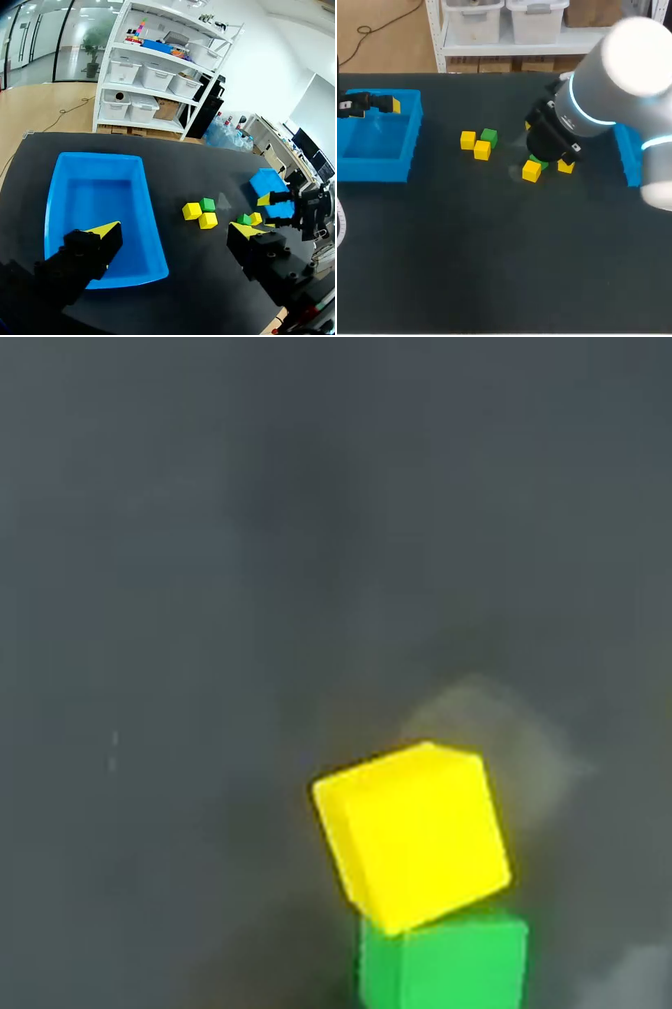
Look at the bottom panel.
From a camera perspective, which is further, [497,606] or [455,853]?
[497,606]

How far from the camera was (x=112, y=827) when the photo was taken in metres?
0.147

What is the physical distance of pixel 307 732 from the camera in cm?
15.7

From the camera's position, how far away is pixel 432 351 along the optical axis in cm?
16.5

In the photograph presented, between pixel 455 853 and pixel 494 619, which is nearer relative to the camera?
pixel 455 853

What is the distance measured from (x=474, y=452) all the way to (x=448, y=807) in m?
0.090

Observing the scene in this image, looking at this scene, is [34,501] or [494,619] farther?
[494,619]

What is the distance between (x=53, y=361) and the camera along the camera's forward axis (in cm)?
14.4

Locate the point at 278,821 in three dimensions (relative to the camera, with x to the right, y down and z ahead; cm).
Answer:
(-1.3, 3.3, 15.5)

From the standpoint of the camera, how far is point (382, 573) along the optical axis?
161mm

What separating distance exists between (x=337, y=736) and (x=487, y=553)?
0.188ft

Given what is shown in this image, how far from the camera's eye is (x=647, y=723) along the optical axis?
6.96 inches

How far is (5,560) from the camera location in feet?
0.467

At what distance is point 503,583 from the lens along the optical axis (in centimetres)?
16.8

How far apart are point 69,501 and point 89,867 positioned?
8.0 centimetres

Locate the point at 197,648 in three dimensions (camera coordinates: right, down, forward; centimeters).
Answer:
(-3.1, -0.6, 15.2)

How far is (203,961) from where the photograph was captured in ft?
0.491

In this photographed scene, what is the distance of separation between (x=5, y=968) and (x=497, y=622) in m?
0.145

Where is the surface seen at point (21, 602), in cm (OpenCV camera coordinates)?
(-7.1, -1.9, 14.3)

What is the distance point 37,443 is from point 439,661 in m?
0.111
